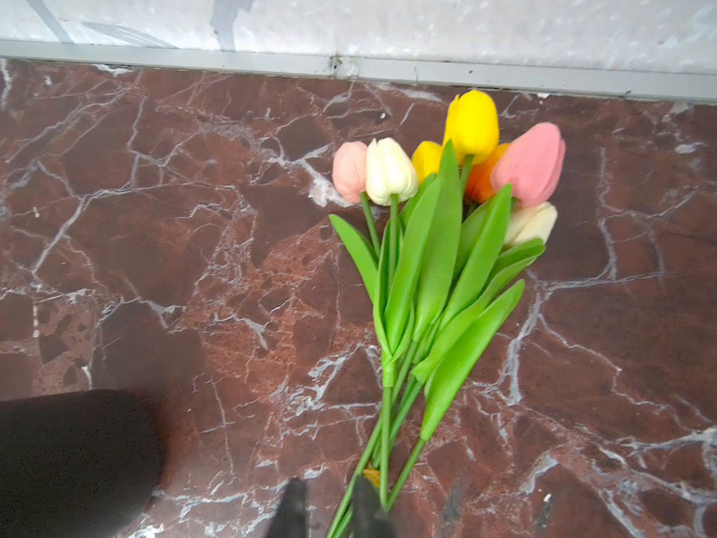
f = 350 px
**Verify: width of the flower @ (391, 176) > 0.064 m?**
No.

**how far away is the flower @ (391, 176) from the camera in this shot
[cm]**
Maybe 23.0 cm.

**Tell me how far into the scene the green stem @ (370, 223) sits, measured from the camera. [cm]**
I'd say 26.3 cm.

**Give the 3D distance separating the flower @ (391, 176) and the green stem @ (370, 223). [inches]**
1.6 in or so.

